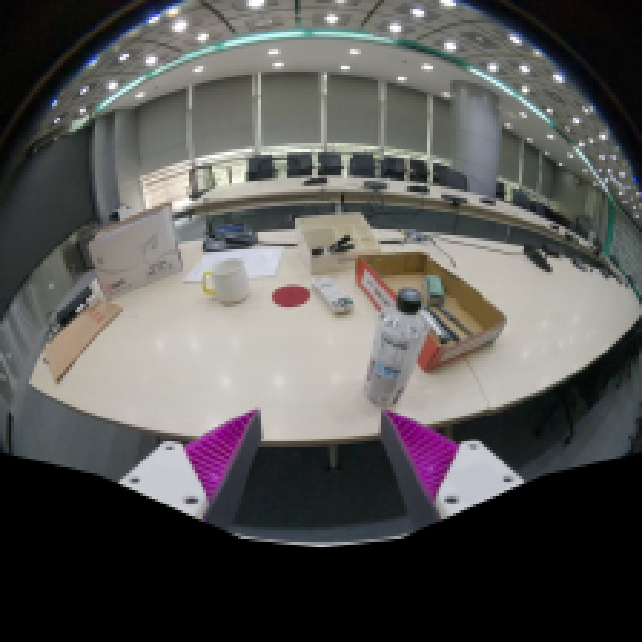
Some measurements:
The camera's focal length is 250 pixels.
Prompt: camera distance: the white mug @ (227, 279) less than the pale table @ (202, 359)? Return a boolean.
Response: False

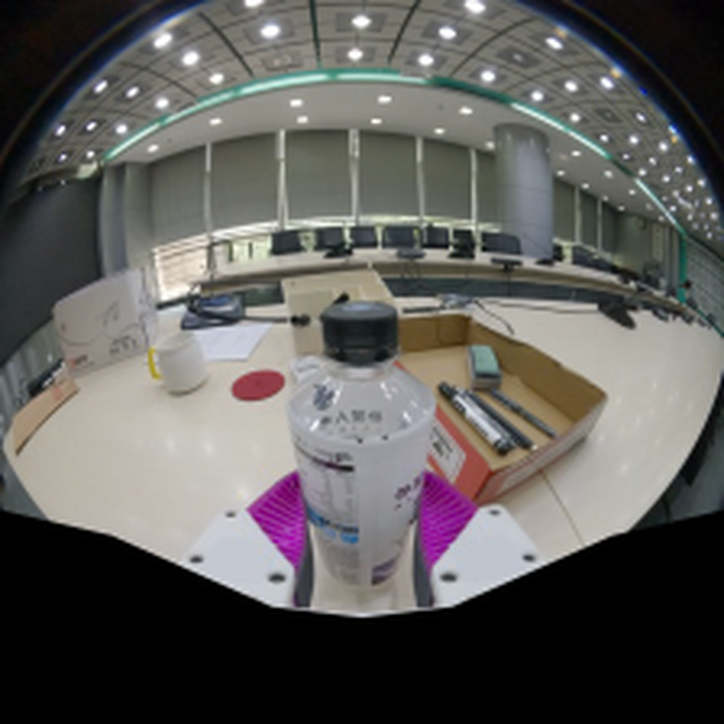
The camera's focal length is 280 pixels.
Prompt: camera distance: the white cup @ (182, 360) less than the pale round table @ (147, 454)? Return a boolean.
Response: False

